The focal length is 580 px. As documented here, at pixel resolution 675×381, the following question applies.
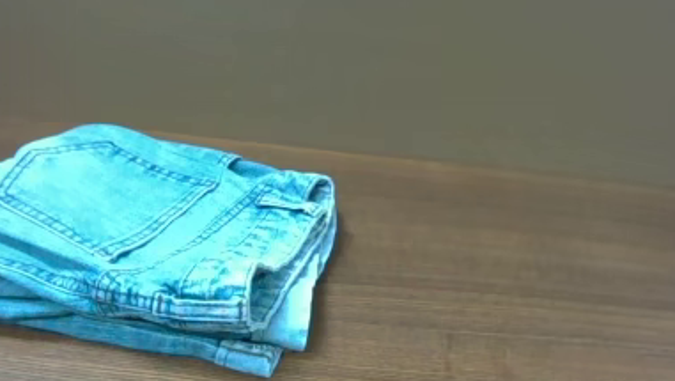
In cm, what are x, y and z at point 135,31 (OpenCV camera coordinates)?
(-20.3, -15.9, 58.0)

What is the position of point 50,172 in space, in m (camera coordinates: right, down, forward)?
(-0.210, -0.013, 0.418)

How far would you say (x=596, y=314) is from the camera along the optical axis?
0.415 m

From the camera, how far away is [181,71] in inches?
23.50

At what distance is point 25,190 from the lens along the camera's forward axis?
389mm

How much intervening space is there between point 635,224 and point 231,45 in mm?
431

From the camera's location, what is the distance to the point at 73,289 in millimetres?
325

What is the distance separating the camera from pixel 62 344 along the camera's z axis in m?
0.333

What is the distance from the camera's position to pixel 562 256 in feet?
1.584

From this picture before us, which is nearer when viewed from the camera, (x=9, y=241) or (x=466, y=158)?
(x=9, y=241)

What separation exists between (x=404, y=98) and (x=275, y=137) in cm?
14.4

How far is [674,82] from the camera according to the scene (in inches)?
22.92

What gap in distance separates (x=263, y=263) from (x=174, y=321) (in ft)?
0.211

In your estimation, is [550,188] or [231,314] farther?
[550,188]

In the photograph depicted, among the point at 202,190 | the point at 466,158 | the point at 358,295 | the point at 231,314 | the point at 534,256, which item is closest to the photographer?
the point at 231,314

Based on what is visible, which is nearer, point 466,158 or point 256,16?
point 256,16

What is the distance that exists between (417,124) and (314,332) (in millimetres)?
310

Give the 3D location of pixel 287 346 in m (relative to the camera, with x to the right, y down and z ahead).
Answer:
(-0.030, 0.093, 0.339)

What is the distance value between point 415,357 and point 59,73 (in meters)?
0.478

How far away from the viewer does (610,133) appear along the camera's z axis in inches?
23.98

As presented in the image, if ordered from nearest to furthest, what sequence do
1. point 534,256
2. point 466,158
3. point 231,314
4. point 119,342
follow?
point 231,314
point 119,342
point 534,256
point 466,158

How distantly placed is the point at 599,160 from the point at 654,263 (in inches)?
6.42

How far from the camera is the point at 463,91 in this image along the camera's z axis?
23.43 inches
